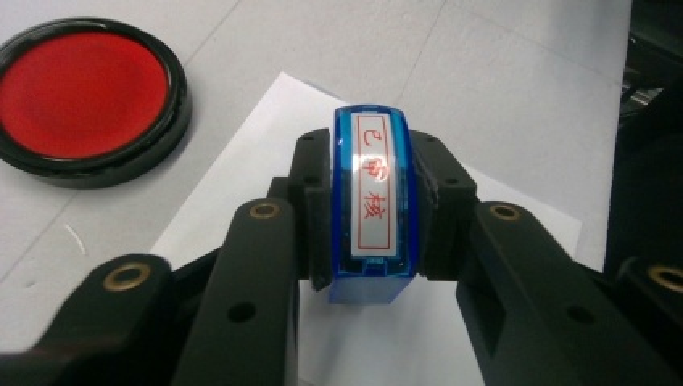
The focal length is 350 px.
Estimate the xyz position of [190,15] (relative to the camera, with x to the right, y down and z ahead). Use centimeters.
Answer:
(-7.1, -8.4, 16.3)

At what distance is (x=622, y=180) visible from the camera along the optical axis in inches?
7.58

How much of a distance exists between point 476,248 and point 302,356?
73 millimetres

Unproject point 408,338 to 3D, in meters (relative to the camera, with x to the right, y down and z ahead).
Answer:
(0.024, 0.052, 0.125)

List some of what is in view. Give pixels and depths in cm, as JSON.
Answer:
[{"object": "blue stamp", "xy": [371, 211], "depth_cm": 8.9}]

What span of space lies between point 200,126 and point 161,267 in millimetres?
95

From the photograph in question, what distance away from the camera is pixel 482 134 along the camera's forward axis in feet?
0.54

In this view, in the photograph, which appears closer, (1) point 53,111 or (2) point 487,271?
(2) point 487,271

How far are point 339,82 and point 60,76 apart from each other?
0.11 meters

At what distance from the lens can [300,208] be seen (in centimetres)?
8.4

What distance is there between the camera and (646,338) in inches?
2.28

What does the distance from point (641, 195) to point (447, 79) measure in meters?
0.12

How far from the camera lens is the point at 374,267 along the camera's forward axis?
9.0cm

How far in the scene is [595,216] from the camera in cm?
15.5

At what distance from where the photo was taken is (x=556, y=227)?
15.1cm

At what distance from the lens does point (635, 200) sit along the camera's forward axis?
17.8cm

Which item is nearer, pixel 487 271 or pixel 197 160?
pixel 487 271

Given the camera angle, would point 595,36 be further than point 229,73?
Yes
